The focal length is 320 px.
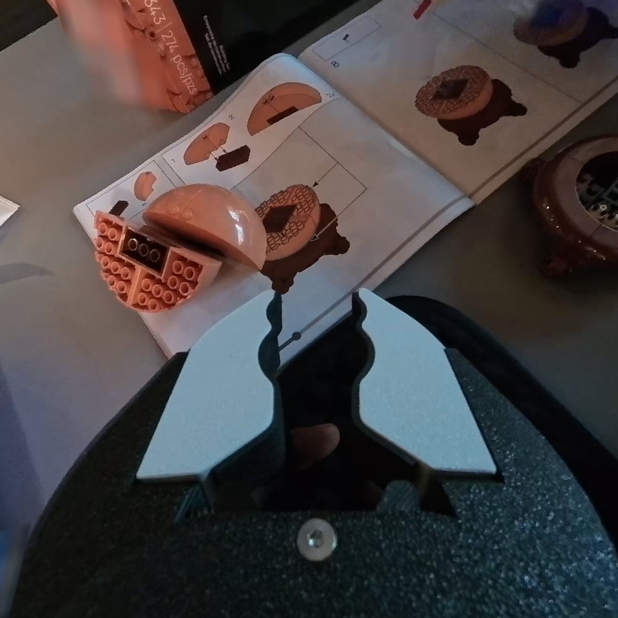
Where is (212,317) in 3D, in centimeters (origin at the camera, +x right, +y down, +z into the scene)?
(-5.5, 0.5, 18.8)

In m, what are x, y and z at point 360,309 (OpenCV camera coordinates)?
(0.019, 0.000, 0.118)

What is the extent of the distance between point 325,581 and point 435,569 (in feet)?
0.05

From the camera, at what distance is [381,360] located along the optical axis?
0.292 ft

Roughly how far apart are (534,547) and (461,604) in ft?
0.06

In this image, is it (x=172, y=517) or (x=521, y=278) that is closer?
(x=172, y=517)

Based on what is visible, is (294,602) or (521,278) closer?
(294,602)

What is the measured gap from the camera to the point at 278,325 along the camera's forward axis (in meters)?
0.13

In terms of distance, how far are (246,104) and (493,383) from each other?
234 millimetres

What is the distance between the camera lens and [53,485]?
6.65 inches

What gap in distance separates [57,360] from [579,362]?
28.3 centimetres

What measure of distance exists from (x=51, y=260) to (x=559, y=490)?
10.73 inches

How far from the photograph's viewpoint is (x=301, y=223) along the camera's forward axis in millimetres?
199

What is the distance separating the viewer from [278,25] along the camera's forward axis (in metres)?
0.24

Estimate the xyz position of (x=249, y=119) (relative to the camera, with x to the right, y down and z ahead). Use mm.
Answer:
(-41, -131, 226)

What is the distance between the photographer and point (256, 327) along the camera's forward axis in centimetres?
10.4

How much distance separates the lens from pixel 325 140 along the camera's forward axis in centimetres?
20.7

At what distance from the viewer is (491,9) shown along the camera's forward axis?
0.24m

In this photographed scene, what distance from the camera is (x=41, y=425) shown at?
18.0 centimetres

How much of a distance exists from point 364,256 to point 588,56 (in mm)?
209
